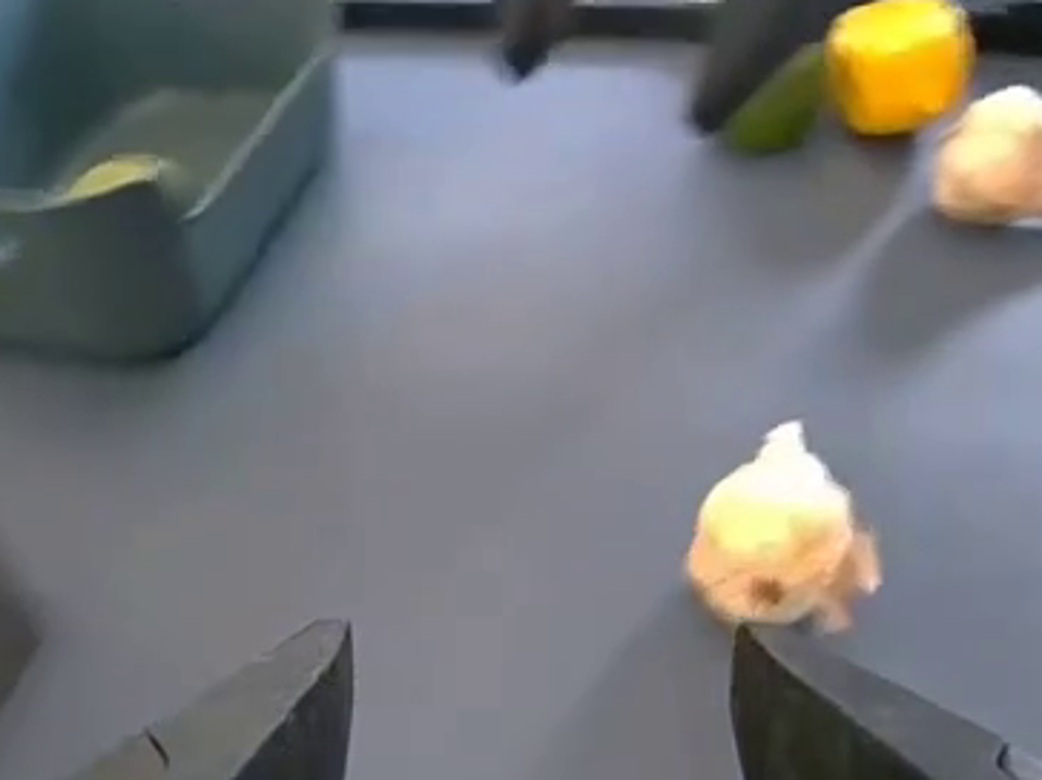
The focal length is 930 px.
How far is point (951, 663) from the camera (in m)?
0.24
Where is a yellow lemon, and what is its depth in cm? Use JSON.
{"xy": [899, 41], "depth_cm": 35.3}
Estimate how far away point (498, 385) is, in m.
0.32
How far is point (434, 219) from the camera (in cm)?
37.7
